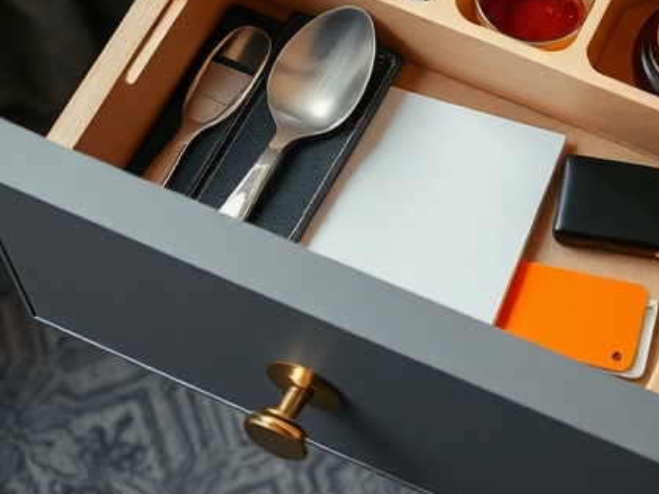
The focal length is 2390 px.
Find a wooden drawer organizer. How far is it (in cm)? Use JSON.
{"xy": [451, 30], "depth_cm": 143.6}
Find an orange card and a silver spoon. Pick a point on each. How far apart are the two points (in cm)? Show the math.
Orange card: pixel (576, 314), depth ~ 140.3 cm
Silver spoon: pixel (311, 91), depth ~ 144.5 cm
Offset in the image plane ~ 20.4 cm
Depth offset = 144.5 - 140.3 = 4.2 cm
Total distance = sqrt(offset in the image plane**2 + depth offset**2) = sqrt(20.4**2 + 4.2**2) = 20.8 cm
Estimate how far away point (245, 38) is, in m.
1.478
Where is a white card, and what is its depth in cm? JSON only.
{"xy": [438, 199], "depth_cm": 143.8}
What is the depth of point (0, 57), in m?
2.011
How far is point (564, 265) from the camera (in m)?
1.431
